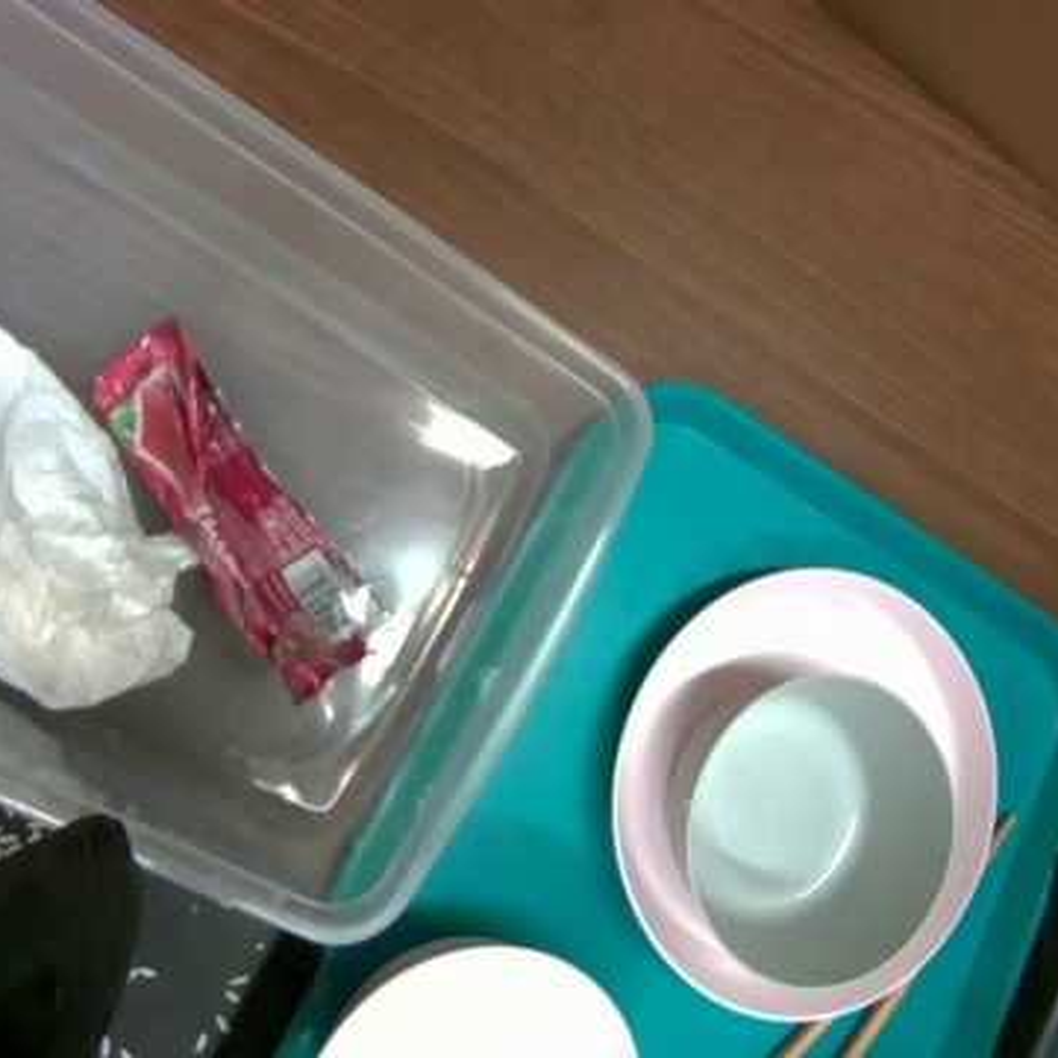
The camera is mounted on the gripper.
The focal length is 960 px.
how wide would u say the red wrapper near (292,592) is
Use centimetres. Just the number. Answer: 3.4
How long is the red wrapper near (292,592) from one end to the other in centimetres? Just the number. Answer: 12.7
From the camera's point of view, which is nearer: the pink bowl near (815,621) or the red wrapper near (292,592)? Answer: red wrapper
